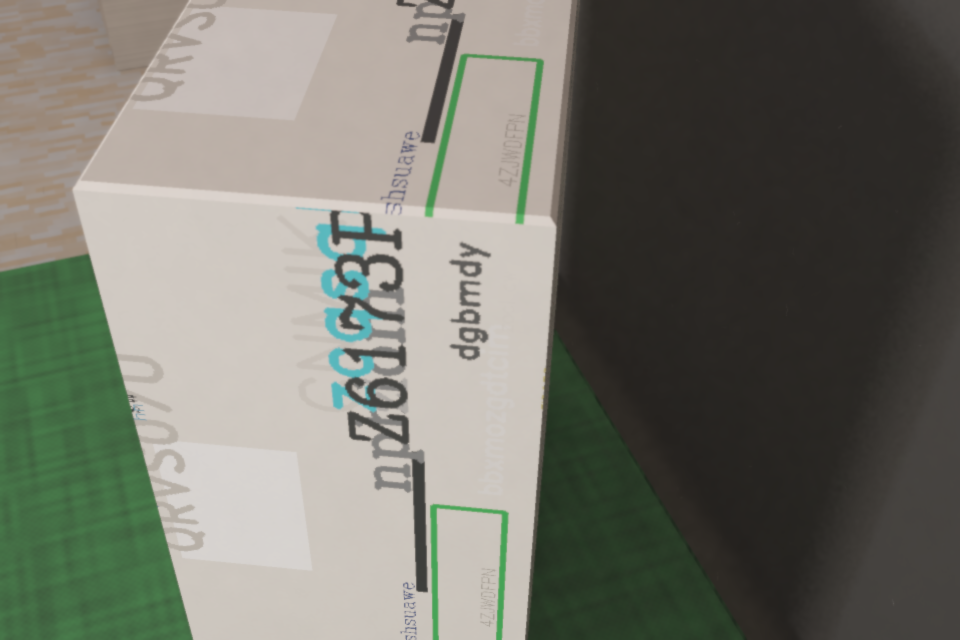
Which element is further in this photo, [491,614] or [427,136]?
[491,614]

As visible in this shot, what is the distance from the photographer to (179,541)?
179mm

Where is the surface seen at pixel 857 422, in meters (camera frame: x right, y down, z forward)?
(0.093, 0.025, 0.288)

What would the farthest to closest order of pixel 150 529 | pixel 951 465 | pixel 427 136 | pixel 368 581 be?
pixel 150 529 > pixel 951 465 > pixel 368 581 > pixel 427 136

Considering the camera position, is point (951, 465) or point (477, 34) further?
point (951, 465)

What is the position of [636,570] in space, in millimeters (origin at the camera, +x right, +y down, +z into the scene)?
(47, 75, 347)

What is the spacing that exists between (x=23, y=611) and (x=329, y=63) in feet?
0.79

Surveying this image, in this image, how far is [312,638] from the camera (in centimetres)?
19.4

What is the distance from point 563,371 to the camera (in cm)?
40.9

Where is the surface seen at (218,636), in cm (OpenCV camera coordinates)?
(-4.4, 5.3, 19.6)

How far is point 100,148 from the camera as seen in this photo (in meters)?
0.14

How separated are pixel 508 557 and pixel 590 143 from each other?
25.4cm

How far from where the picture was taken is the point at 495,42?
160 mm

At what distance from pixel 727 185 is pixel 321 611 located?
0.18 m

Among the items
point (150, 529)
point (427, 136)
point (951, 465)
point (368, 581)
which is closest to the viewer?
point (427, 136)

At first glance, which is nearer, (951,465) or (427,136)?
(427,136)

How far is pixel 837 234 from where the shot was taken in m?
0.28

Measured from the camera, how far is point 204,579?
185mm

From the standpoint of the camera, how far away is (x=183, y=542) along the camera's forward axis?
17.9 centimetres

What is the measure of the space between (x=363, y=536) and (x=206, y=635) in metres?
0.04

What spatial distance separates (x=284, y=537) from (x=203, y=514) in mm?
13

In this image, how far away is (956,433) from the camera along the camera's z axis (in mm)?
253
